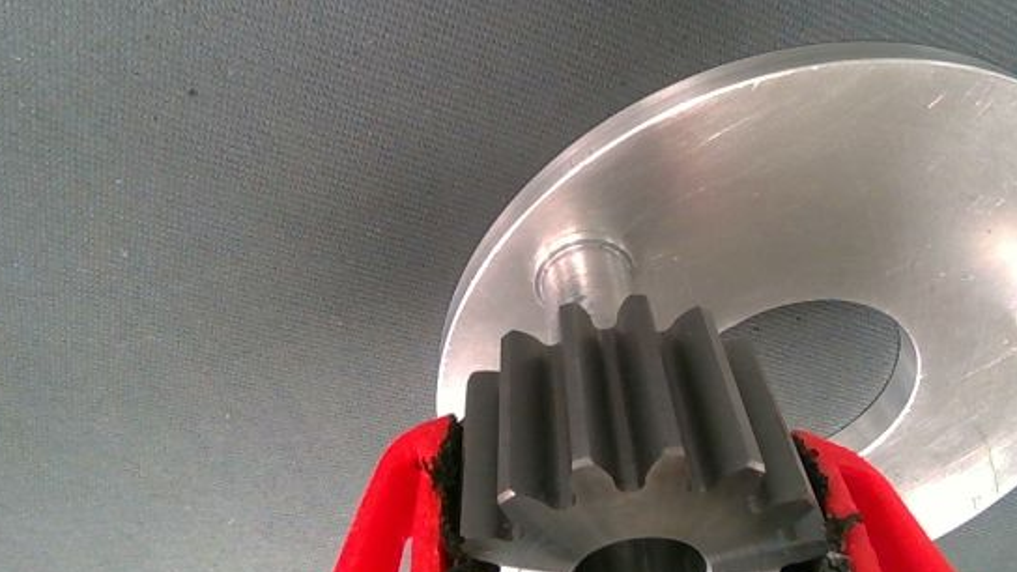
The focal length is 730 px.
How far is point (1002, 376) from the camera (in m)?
0.141
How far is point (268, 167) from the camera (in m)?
0.111
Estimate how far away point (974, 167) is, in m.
0.114
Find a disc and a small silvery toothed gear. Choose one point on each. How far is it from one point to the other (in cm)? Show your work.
Disc: pixel (905, 182), depth ≈ 11.4 cm
Small silvery toothed gear: pixel (640, 518), depth ≈ 7.4 cm
Offset in the image plane ≈ 6.1 cm
Depth offset = 11.4 - 7.4 = 4.0 cm
Straight-line distance = √(offset in the image plane² + depth offset²) = √(6.1² + 4.0²) = 7.3 cm
